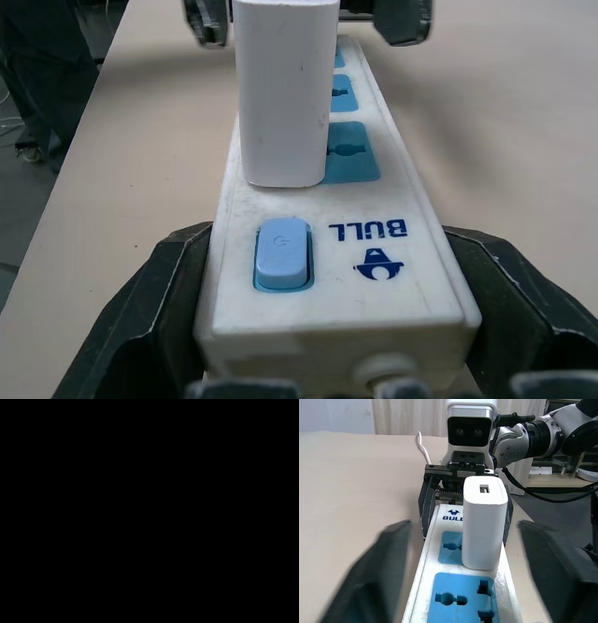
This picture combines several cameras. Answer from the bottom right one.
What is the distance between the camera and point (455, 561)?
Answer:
It's about 125 mm away.
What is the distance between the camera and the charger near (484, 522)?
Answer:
It's about 104 mm away.
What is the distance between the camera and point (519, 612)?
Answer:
It's about 97 mm away.
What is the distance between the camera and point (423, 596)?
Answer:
It's about 103 mm away.
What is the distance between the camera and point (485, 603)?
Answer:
It's about 100 mm away.
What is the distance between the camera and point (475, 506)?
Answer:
It's about 100 mm away.
